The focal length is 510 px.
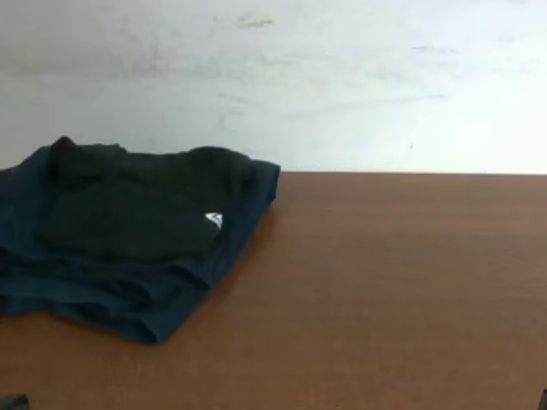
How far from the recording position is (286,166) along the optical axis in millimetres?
632

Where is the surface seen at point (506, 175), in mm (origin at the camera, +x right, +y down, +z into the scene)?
(282, -35, 612)

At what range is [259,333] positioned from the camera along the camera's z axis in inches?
14.40

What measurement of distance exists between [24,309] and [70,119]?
11.88 inches

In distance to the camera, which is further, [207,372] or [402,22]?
[402,22]

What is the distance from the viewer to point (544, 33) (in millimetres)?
545

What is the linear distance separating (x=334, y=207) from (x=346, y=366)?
232mm

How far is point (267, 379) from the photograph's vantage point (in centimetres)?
32.6

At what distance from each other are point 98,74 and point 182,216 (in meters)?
0.261

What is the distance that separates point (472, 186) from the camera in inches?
22.86

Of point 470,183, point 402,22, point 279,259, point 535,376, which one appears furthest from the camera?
point 470,183

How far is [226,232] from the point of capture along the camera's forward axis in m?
0.425

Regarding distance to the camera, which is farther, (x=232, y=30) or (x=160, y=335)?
(x=232, y=30)

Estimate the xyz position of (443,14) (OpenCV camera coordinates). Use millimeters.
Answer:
(179, -199, 543)

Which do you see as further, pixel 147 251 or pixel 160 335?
pixel 147 251

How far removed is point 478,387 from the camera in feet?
1.039

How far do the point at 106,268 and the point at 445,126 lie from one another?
0.412m

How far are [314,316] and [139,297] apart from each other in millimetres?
130

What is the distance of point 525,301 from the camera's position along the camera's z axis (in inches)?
15.42

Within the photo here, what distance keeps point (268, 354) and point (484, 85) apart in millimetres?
406

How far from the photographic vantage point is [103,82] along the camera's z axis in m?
0.600

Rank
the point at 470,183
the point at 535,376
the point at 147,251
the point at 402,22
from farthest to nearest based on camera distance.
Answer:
the point at 470,183 > the point at 402,22 > the point at 147,251 > the point at 535,376

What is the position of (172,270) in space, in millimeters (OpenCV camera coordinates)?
(-76, 50, 386)
